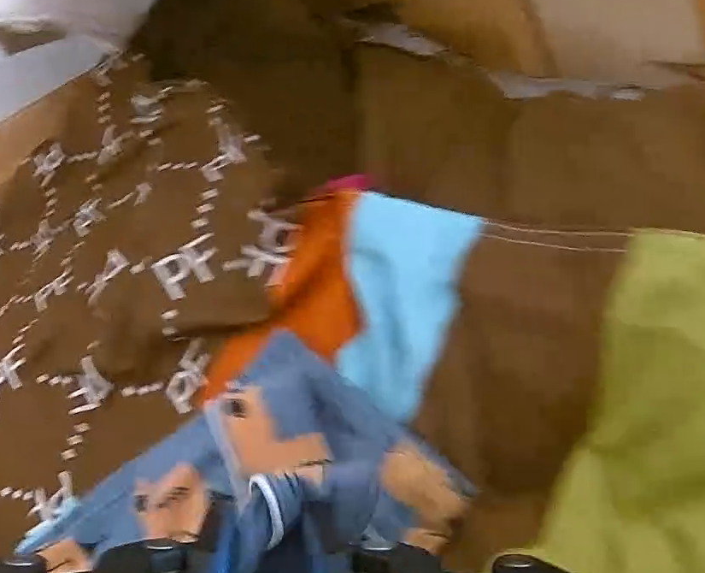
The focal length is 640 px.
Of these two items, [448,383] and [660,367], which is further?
[448,383]

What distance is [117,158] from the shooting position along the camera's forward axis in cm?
42.6

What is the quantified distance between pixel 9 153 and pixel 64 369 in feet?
1.06

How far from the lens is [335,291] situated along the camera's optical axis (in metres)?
0.26

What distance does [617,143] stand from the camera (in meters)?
0.17

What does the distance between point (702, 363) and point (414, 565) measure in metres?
0.08

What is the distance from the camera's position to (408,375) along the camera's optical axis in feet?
0.68

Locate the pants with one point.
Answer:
(302, 459)

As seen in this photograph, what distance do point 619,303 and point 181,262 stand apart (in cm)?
22.9

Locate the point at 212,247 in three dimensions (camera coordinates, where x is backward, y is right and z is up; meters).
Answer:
(-0.316, -0.070, 0.020)

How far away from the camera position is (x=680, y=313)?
0.434 ft

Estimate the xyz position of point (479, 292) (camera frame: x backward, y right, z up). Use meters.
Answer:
(-0.189, 0.038, -0.001)

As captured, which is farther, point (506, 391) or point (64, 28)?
point (64, 28)

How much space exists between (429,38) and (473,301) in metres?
0.32

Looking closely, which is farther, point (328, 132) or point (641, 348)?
point (328, 132)

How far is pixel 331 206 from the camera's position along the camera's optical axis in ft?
0.89

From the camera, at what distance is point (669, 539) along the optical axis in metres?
0.12

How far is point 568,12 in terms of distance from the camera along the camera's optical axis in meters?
0.36
